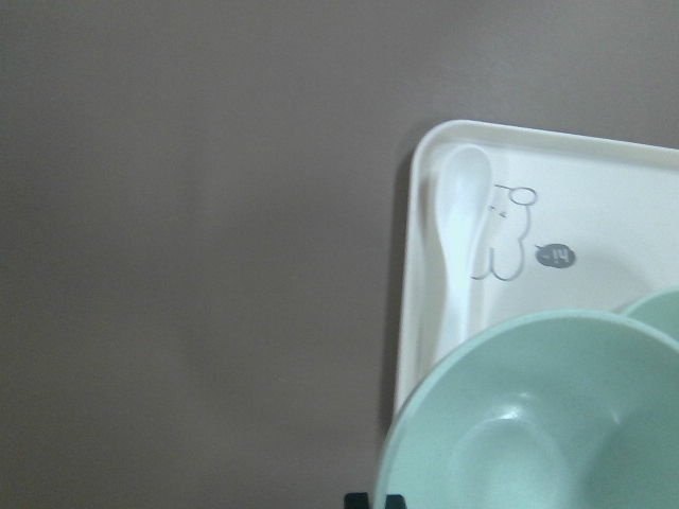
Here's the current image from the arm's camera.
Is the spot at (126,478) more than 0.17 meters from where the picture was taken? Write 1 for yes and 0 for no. 1
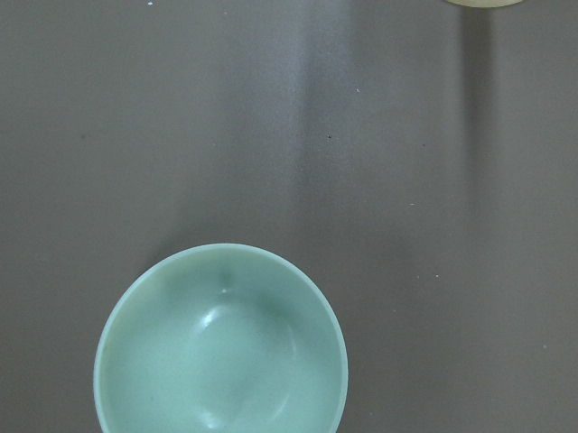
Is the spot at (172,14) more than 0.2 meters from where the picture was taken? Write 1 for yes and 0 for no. 1
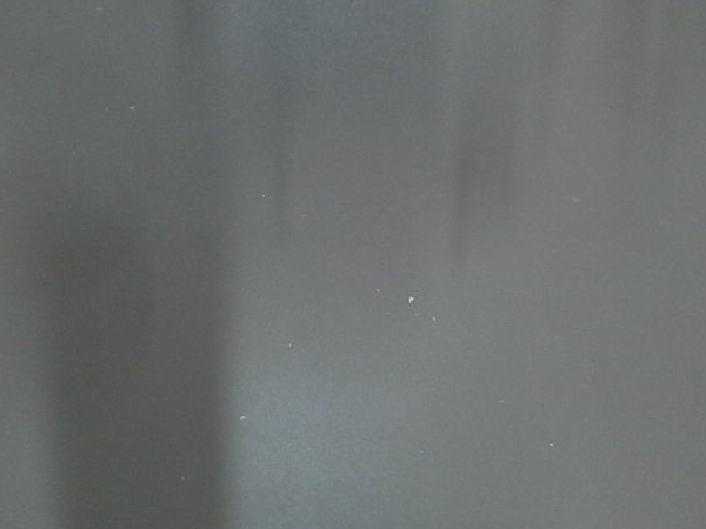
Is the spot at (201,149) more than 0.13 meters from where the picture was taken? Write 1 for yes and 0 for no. 1
